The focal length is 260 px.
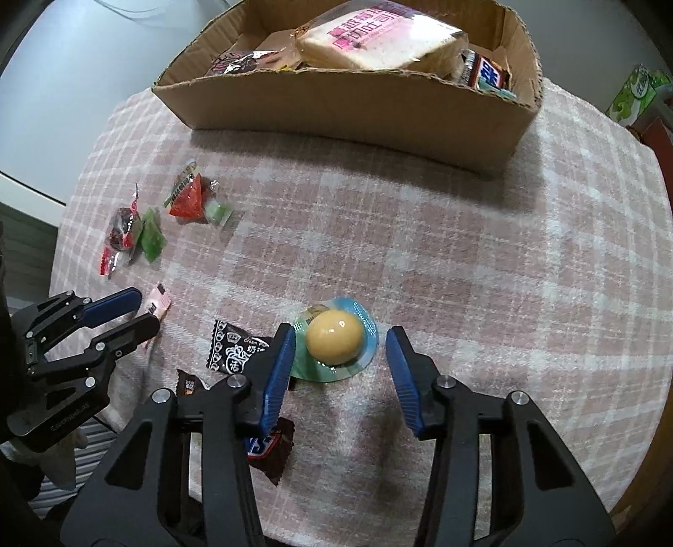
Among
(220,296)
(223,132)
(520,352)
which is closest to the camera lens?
(520,352)

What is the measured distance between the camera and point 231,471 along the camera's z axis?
3.9cm

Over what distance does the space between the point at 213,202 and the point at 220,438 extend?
0.14 meters

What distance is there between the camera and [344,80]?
3.70 inches

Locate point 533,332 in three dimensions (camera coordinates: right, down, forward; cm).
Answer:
(10.7, 3.6, 10.9)

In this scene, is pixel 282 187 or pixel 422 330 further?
pixel 282 187

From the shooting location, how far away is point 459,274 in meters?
0.12

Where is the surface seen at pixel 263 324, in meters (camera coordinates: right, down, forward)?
(-0.041, 0.032, 0.138)

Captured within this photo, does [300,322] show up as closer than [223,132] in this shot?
Yes

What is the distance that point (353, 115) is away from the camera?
12.0 cm

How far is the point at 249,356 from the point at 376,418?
0.07 meters

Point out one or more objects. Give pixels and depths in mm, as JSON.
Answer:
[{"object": "cardboard box", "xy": [358, 97], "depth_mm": 104}, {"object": "green lid", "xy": [335, 338], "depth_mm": 112}]

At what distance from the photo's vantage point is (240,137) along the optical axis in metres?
0.17

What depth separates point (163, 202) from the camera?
17.6 cm

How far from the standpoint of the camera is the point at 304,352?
125 millimetres

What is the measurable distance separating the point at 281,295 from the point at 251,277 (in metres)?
0.02

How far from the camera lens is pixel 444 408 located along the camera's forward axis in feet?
0.21

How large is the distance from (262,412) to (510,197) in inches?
6.39
